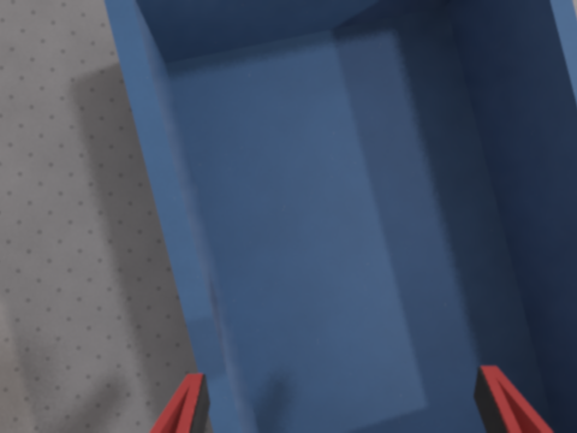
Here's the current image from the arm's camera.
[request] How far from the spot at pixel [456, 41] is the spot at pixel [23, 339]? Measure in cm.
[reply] The distance from the spot at pixel [23, 339] to the spot at pixel [456, 41] is 22.9 cm.
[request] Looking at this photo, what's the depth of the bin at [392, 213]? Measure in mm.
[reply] Seen from the camera, the bin at [392, 213] lies at a depth of 229 mm.
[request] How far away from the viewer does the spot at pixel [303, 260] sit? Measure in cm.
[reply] Relative to the camera, the spot at pixel [303, 260] sits at a depth of 22.5 cm.
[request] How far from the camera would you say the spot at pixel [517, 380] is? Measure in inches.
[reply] The spot at pixel [517, 380] is at a depth of 9.1 in.
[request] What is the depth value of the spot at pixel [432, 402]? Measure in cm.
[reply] In camera coordinates, the spot at pixel [432, 402] has a depth of 22.8 cm.
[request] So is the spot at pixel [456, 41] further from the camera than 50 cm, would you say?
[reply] no
